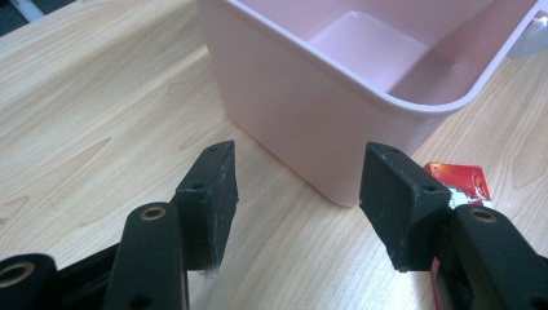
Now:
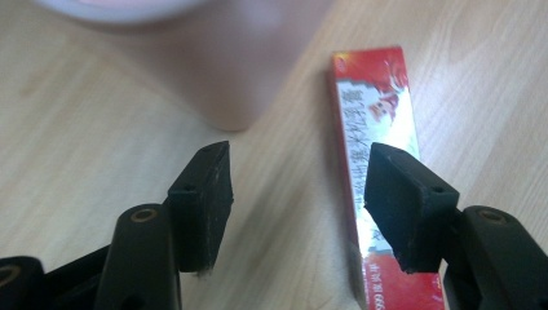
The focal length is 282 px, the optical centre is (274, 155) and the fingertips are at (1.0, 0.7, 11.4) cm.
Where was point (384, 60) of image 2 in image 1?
[469, 174]
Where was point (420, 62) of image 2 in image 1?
[491, 183]
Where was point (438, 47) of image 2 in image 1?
[504, 174]
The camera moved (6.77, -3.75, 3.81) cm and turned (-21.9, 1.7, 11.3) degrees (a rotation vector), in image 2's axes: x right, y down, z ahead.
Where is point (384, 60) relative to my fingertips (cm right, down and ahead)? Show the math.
In image 1: (469, 174)
Lens distortion: small
With the camera's turn undone = (469, 174) rotated by (21.9, -1.7, -11.3) degrees = (460, 23)
Parallax in x = 460 − 384 = 76 px
Pixels from centre = 460 − 274 = 186 px
Depth = (focal length × move right − pixels from centre × move ahead) ÷ parallax = (282 × 6.77 − 186 × 3.81) ÷ 76 = (1909.14 − 708.66) ÷ 76 = 1200.48 ÷ 76 = 15.8 cm
Right of the camera = (x − centre x) × depth ÷ focal length = (384 − 274) × 15.8 ÷ 282 = 6.2 cm
Down from the camera = (y − centre y) × depth ÷ focal length = (60 − 155) × 15.8 ÷ 282 = -5.3 cm
Offset = (right, down, depth) − fingertips = (6.2, -5.3, 15.8) − (1.0, 0.7, 11.4) = (5.2, -6.0, 4.4) cm
Is that point where the fingertips would close? no
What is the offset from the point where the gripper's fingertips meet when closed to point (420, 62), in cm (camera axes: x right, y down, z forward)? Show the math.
In image 1: (491, 183)
Lens distortion: small
With the camera's turn undone = (491, 183) rotated by (21.9, -1.7, -11.3) degrees = (482, 29)
Parallax in x = 482 − 420 = 62 px
Pixels from centre = 482 − 274 = 208 px
Depth = (focal length × move right − pixels from centre × move ahead) ÷ parallax = (282 × 6.77 − 208 × 3.81) ÷ 62 = (1909.14 − 792.48) ÷ 62 = 1116.66 ÷ 62 = 18.0 cm
Right of the camera = (x − centre x) × depth ÷ focal length = (420 − 274) × 18.0 ÷ 282 = 9.3 cm
Down from the camera = (y − centre y) × depth ÷ focal length = (62 − 155) × 18.0 ÷ 282 = -5.9 cm
Offset = (right, down, depth) − fingertips = (9.3, -5.9, 18.0) − (1.0, 0.7, 11.4) = (8.3, -6.6, 6.6) cm
Is that point where the fingertips would close? no
